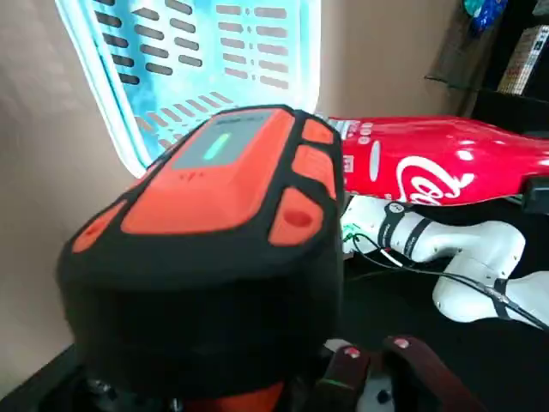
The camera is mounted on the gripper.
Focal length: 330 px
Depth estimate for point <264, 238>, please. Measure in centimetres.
about 6.3 cm
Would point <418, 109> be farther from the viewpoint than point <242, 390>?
yes
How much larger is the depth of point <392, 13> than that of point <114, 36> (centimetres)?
about 30.5 cm
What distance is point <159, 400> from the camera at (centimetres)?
about 8.9 cm
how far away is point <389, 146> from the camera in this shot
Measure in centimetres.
about 19.7 cm
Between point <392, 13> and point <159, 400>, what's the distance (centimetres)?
about 81.3 cm
